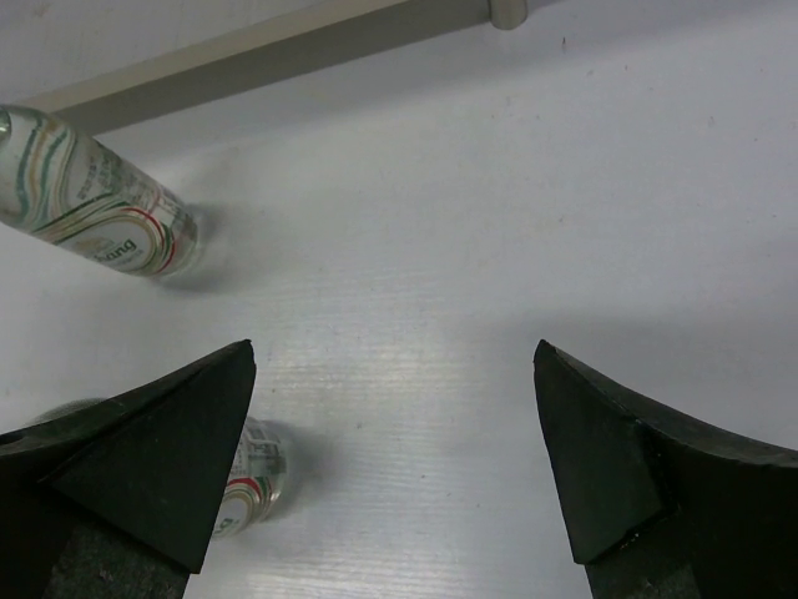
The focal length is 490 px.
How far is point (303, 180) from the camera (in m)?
0.338
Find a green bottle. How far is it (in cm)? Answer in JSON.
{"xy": [70, 194], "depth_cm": 24.5}
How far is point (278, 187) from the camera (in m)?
0.342
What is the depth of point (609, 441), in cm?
9.3
